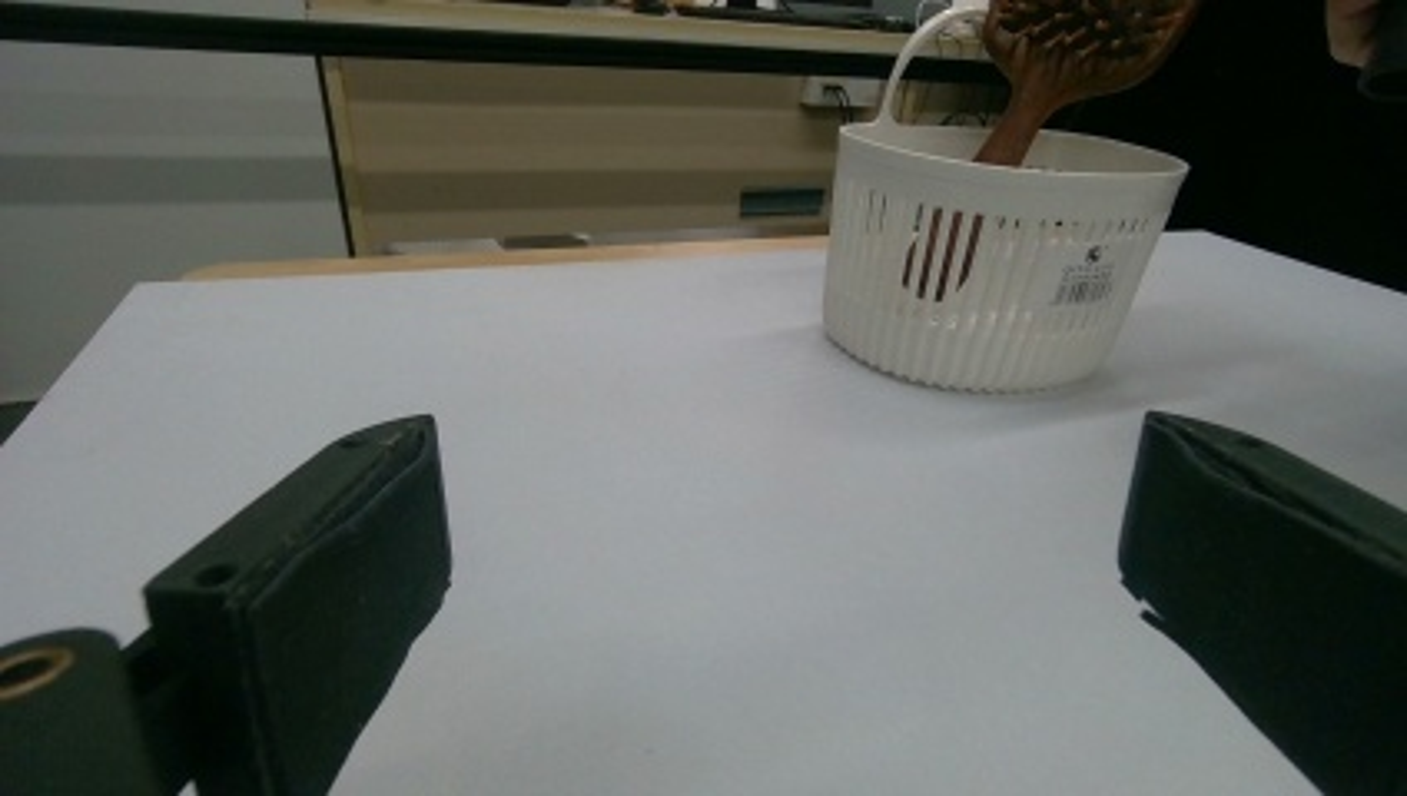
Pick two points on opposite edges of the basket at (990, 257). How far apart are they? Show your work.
Real span ≈ 15.7 cm
Edges: (843, 129), (1118, 332)
Span in the image = sqrt((1118 - 843)^2 + (332 - 129)^2) = 342 px
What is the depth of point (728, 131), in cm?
151.9
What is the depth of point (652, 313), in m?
0.39
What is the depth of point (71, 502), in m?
0.22
